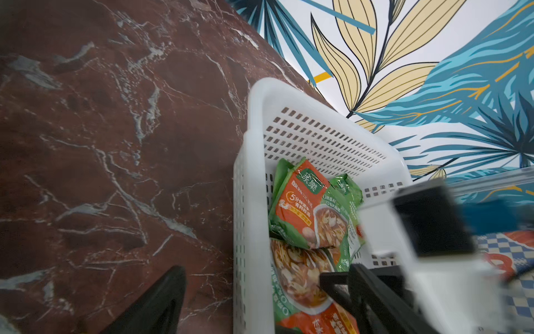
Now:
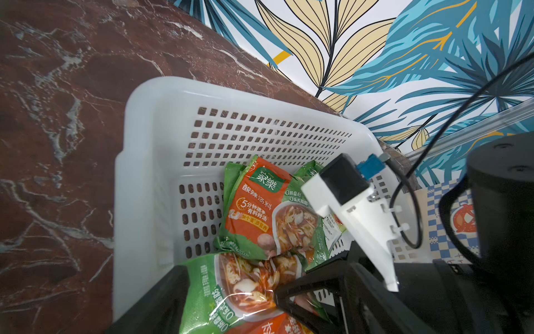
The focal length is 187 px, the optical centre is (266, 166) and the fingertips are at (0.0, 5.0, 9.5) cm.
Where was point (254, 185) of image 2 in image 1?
[299, 183]
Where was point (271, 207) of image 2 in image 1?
[312, 206]
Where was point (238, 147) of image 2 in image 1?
[294, 147]
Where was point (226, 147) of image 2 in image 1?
[286, 144]
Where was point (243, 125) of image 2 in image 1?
[307, 129]
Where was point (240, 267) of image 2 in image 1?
[282, 256]
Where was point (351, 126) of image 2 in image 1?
[387, 150]
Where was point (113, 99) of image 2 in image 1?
[184, 92]
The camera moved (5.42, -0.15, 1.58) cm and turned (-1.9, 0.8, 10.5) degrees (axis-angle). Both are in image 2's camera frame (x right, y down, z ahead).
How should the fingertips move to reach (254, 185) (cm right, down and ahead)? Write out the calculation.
Match in image 1: (299, 183)
Lens distortion: small
Corrected for the turn = (299, 183) rotated by (1.9, -0.8, -10.5) degrees = (298, 171)
Disparity in x = 298 - 254 = 44 px
Pixels from centre = 298 - 266 = 32 px
Depth = (focal length × move right - pixels from centre × move ahead) / disparity = (187 × 5.42 - 32 × 1.58) / 44 = (1013.54 - 50.56) / 44 = 962.98 / 44 = 21.9 cm
Right of the camera ≈ -1.5 cm
Down from the camera ≈ 2.1 cm
Offset = (right, down, depth) - fingertips = (-1.5, 2.1, 21.9) - (0.0, 5.0, 9.5) = (-1.5, -2.9, 12.4) cm
Is that point where the fingertips would close? no
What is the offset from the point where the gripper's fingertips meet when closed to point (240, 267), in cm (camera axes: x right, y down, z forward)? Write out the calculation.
Match in image 1: (282, 256)
Lens distortion: small
Corrected for the turn = (282, 256) rotated by (1.9, -0.8, -10.5) degrees = (294, 244)
Disparity in x = 294 - 240 = 54 px
Pixels from centre = 294 - 266 = 28 px
Depth = (focal length × move right - pixels from centre × move ahead) / disparity = (187 × 5.42 - 28 × 1.58) / 54 = (1013.54 - 44.24) / 54 = 969.3 / 54 = 17.9 cm
Right of the camera ≈ -2.5 cm
Down from the camera ≈ 9.0 cm
Offset = (right, down, depth) - fingertips = (-2.5, 9.0, 17.9) - (0.0, 5.0, 9.5) = (-2.5, 4.0, 8.4) cm
Is that point where the fingertips would close? no
